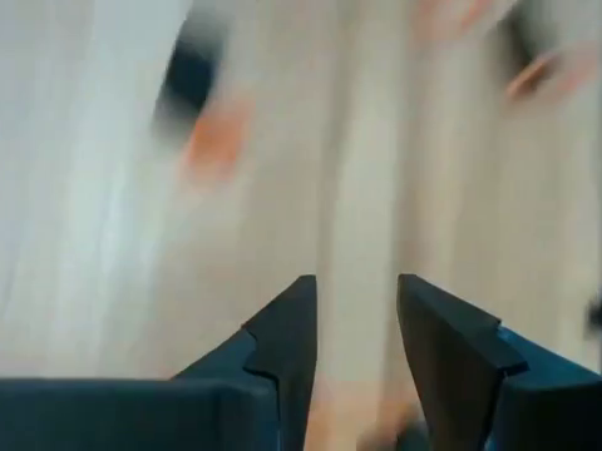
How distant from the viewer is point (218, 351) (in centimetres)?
6.6

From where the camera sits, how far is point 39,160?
211mm

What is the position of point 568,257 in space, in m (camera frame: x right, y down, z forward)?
(0.199, 0.024, 0.290)

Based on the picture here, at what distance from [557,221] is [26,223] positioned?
33.5cm

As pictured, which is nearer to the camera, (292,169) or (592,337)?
(292,169)

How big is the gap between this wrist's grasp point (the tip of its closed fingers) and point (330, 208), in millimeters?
142

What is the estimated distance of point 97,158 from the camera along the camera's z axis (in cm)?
21.7

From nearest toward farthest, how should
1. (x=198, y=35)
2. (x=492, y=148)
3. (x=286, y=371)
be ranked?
(x=286, y=371)
(x=198, y=35)
(x=492, y=148)

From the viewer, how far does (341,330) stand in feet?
0.81

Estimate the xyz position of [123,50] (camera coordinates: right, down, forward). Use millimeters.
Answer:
(-95, -93, 221)

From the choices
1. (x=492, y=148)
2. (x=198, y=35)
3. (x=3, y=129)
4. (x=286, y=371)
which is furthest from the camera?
(x=492, y=148)

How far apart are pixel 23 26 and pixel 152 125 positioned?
0.250 feet

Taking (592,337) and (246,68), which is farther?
(592,337)

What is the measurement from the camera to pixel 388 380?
0.25 meters

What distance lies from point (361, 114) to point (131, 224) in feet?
0.49

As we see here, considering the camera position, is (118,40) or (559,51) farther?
(559,51)

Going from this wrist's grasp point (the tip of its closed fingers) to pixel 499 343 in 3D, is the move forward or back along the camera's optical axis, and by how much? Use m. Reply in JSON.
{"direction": "back", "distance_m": 0.043}

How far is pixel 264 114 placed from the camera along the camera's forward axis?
0.24 metres

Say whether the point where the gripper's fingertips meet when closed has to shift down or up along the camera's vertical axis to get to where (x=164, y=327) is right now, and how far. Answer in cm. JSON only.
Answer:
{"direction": "down", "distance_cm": 3.6}

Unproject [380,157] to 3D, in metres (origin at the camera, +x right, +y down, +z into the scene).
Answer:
(0.050, -0.043, 0.255)

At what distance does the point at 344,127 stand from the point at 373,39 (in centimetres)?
6.1

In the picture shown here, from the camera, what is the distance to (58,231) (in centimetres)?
21.2

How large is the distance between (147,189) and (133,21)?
0.298 feet

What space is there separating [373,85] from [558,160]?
0.15 metres

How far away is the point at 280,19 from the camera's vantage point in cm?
24.1

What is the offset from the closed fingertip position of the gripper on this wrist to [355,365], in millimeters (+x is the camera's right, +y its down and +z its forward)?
(19, 67, 141)

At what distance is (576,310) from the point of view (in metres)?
0.29
